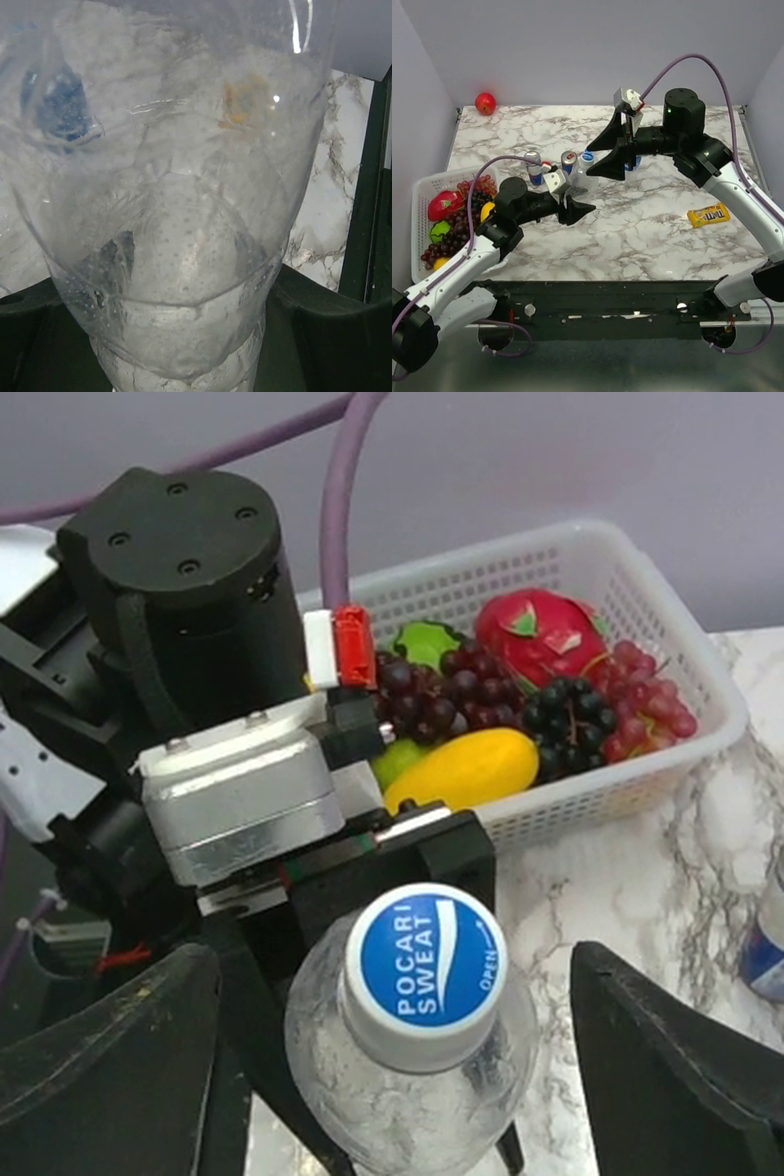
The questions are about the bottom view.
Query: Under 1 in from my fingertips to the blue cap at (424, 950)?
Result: Yes
